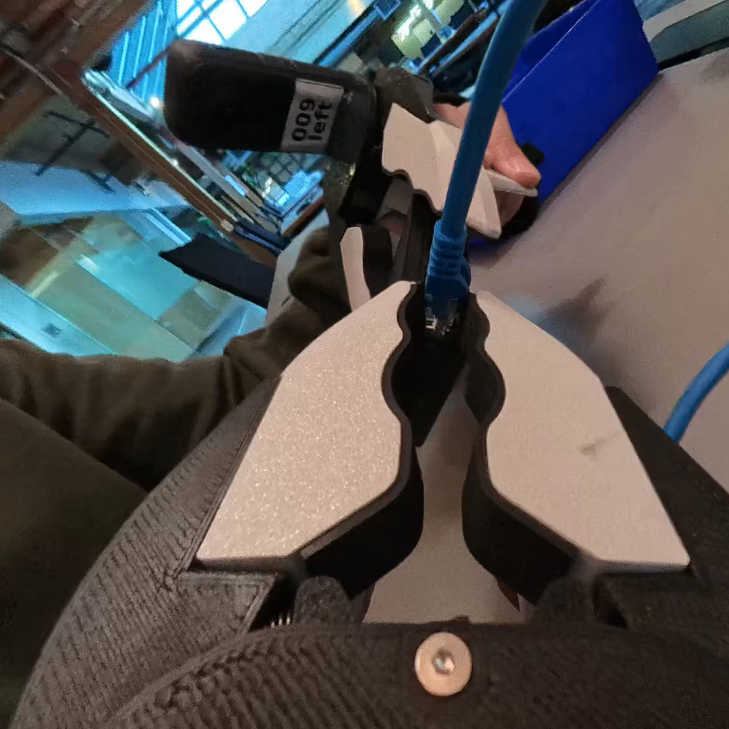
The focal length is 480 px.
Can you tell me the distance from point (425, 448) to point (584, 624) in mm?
276

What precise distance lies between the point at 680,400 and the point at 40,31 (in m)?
6.081

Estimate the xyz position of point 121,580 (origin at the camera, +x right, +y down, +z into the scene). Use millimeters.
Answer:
(-30, 27, 70)

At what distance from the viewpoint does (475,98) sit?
8.9 centimetres

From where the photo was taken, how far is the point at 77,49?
4662 mm

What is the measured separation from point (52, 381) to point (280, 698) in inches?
16.36

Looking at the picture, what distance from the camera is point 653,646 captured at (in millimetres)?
49

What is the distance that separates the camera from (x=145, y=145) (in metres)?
4.983

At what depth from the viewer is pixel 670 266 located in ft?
0.827

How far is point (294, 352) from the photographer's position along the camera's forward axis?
0.414 meters

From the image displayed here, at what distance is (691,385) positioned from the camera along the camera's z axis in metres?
0.184

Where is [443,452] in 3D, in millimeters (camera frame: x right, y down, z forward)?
(54, 55, 309)

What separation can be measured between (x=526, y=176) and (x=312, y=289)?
0.216m

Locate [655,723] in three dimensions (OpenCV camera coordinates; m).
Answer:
(0.028, 0.034, 0.045)

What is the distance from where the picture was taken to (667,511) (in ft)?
0.214

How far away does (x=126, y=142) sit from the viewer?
4.951 m
